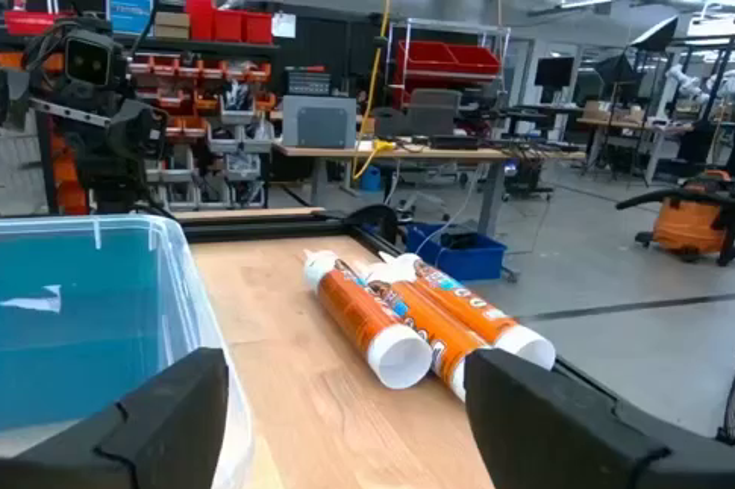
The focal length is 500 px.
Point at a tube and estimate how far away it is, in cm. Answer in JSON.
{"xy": [394, 350], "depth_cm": 40.0}
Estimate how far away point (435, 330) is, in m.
0.42
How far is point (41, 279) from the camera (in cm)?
30.3
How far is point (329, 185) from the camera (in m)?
2.99
